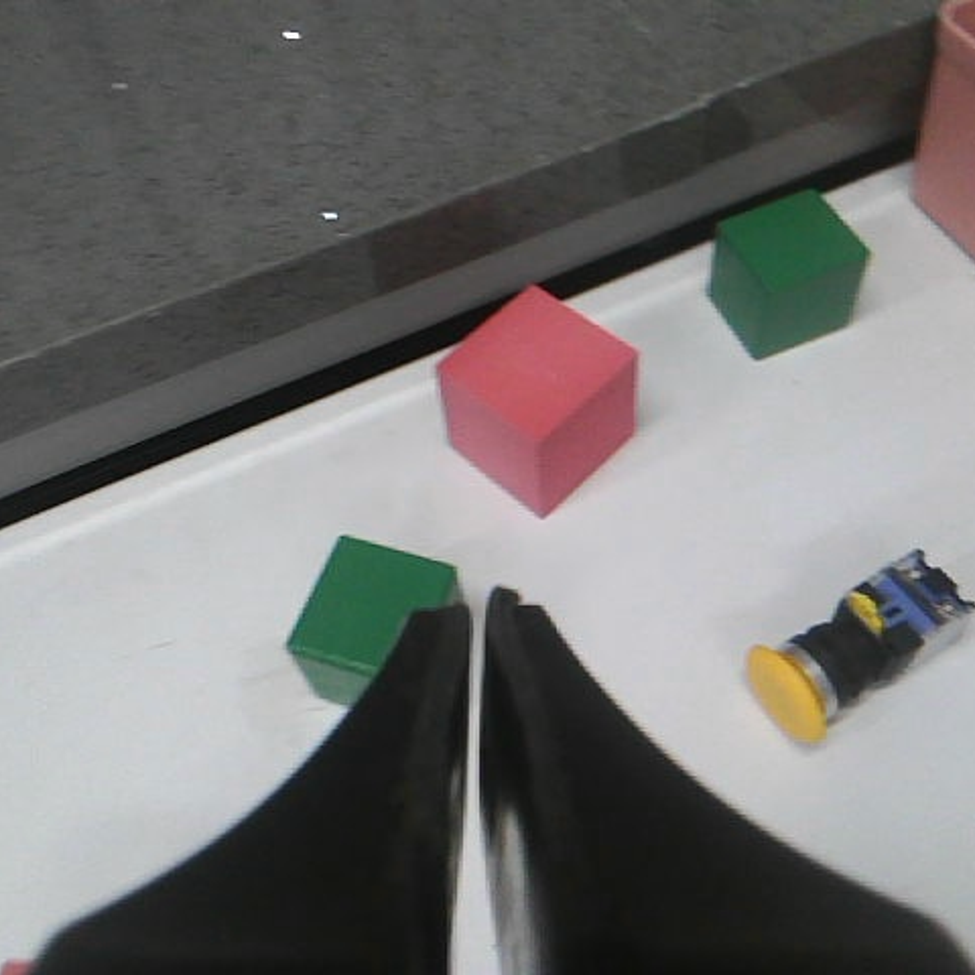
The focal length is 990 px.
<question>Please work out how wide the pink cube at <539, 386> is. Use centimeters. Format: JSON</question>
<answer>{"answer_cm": 8.3}</answer>
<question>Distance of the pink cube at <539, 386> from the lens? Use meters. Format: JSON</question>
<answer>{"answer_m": 0.400}</answer>
